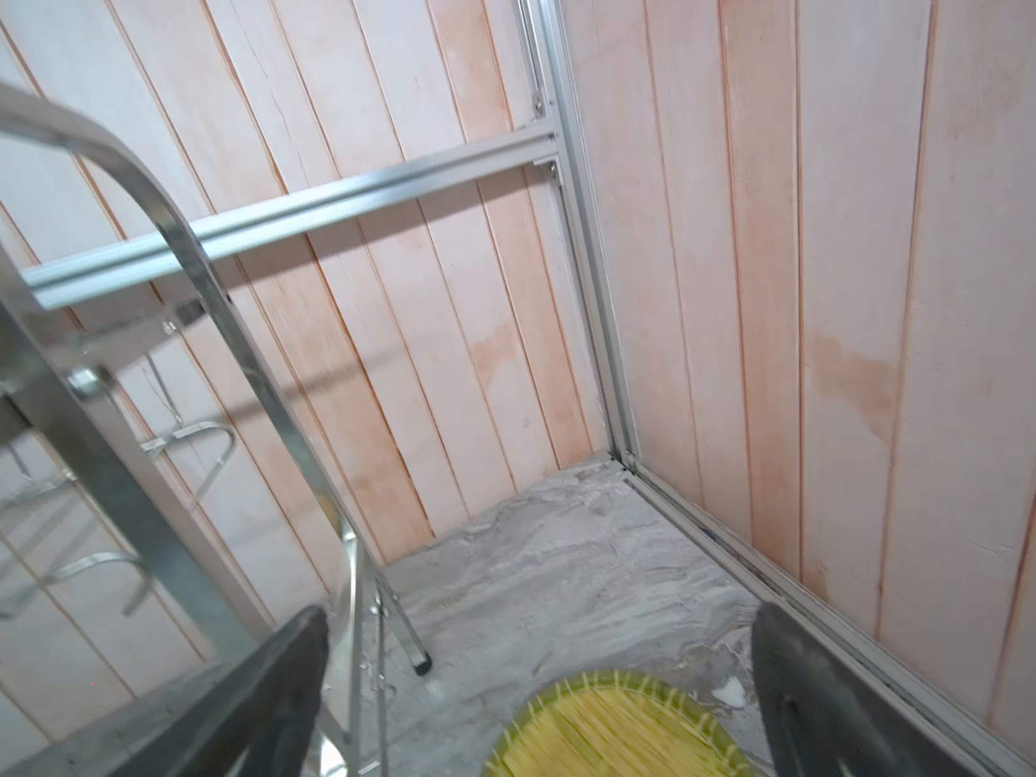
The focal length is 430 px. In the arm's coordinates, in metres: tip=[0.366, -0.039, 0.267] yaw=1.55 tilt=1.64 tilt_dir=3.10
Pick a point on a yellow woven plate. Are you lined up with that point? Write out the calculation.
Yellow woven plate: at (618, 727)
Going straight down, the gripper lands: below the image
Gap right in the image ≈ -0.011 m
Gap up in the image ≈ 0.121 m
Image right, in the arm's axes = (cos(yaw), sin(yaw)) = (cos(1.55), sin(1.55)) = (0.021, 1.000)
Image up, in the arm's axes = (-sin(yaw), cos(yaw)) = (-1.000, 0.021)
Move = gap right × image right + gap up × image up = -0.011 × (0.021, 1.000) + 0.121 × (-1.000, 0.021) = (-0.121, -0.008) m
New position = tip + move = (0.366, -0.039) + (-0.121, -0.008) = (0.245, -0.047) m
Distance to move = √((-0.121)² + (-0.008)²) = 0.121 m
Lined up (within 0.02 m)? 0.121 ≥ 0.02, so no
